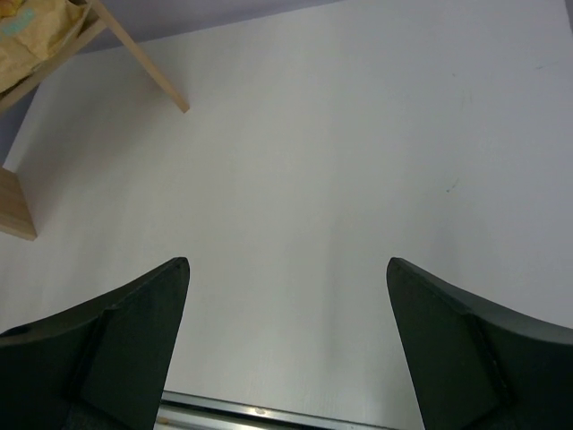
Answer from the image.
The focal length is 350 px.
Q: The tan bag at 26,30 and the shelf at 141,60: how much farther off is the second one? I need it in millimeters.
A: about 120 mm
Q: What distance separates the spot at 12,122 from the camera? I need it in millimeters.
A: about 825 mm
Q: Checking: how far is the shelf at 141,60 from the tan bag at 26,30? I need it in millimeters.
A: about 154 mm
Q: how far is the spot at 429,264 from the spot at 12,122 in real life
I need it in millimeters.
A: about 964 mm
Q: Tell me the distance between the spot at 150,398 and the spot at 44,359. I need it in millimeters.
A: about 56 mm
Q: Compute the depth of the spot at 150,398 in camera coordinates. I need it in millimeters.
A: about 109 mm
Q: Compute the depth of the spot at 429,264 in camera coordinates. I need it in millimeters.
A: about 442 mm
Q: Estimate the distance from the camera to the spot at 47,348. I need it in millimeters.
A: about 63 mm
